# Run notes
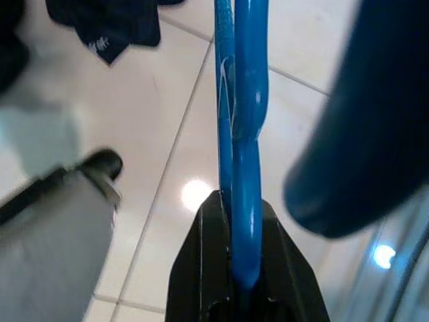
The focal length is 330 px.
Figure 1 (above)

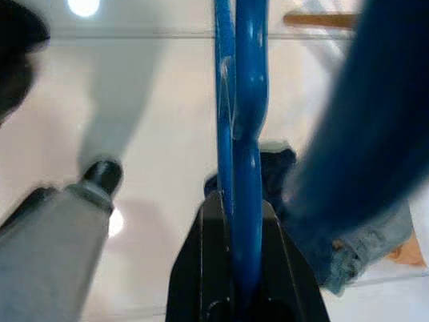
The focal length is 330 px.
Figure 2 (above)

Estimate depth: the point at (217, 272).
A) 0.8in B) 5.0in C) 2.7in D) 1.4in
C) 2.7in

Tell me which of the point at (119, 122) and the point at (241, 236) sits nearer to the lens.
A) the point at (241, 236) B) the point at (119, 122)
A) the point at (241, 236)

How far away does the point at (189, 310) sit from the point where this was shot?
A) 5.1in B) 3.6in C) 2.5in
C) 2.5in

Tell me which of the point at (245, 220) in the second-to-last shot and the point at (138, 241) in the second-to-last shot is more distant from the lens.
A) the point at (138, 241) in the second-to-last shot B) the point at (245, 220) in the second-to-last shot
A) the point at (138, 241) in the second-to-last shot

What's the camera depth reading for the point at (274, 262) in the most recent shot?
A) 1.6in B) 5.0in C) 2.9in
C) 2.9in

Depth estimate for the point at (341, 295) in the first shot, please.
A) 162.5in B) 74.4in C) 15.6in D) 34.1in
D) 34.1in

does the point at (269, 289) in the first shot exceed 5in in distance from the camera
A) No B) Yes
A) No

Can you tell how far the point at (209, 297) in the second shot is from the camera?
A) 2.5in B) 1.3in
A) 2.5in

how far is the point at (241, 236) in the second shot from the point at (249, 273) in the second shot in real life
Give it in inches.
0.3in

